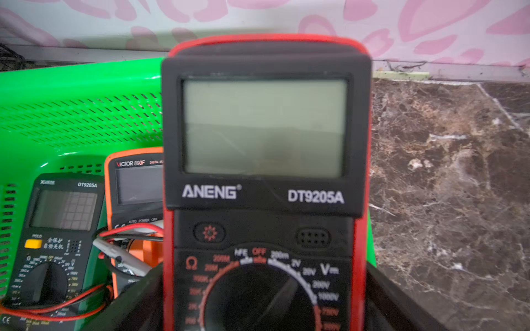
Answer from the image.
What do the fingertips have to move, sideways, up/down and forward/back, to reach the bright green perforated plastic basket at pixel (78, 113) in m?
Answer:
Left: 0.162 metres / up: 0.054 metres / forward: 0.099 metres
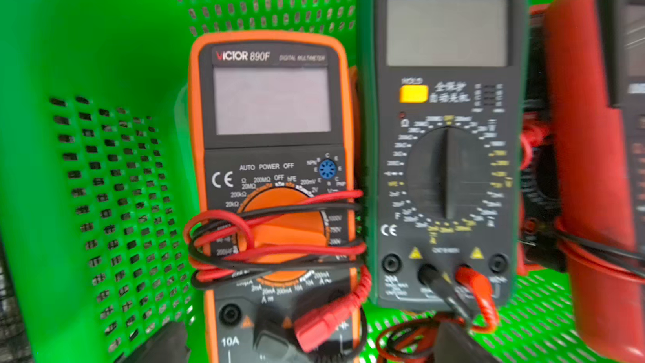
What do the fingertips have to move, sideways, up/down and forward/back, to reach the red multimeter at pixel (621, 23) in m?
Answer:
Right: 0.150 metres / up: 0.097 metres / forward: 0.085 metres
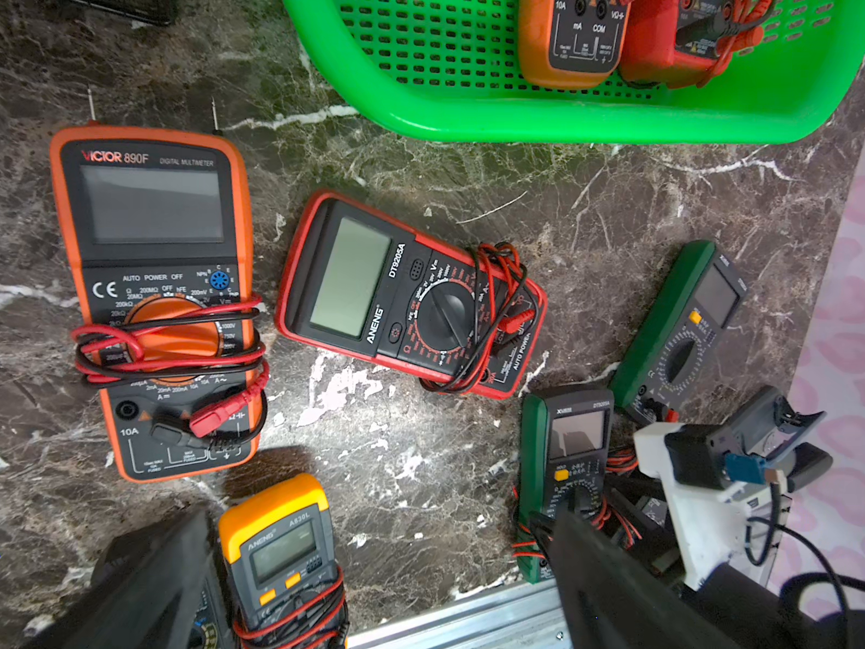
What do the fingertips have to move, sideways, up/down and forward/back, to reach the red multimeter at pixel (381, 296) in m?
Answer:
Right: 0.001 metres / up: 0.001 metres / forward: 0.148 metres
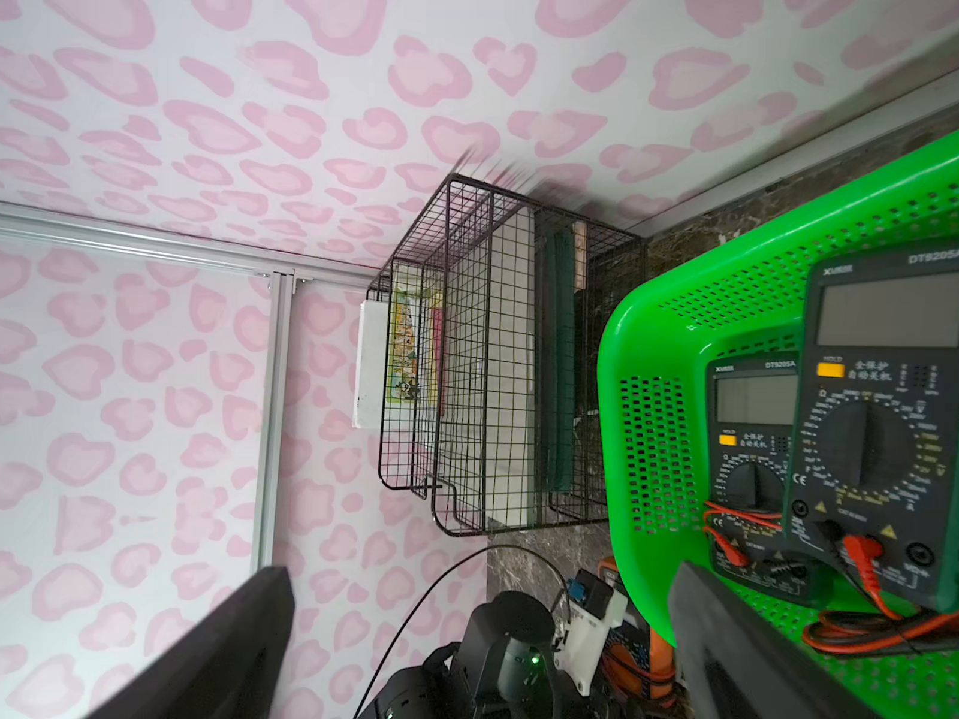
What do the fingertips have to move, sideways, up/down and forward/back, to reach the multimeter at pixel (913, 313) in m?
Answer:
Right: 0.220 metres / up: 0.016 metres / forward: 0.133 metres
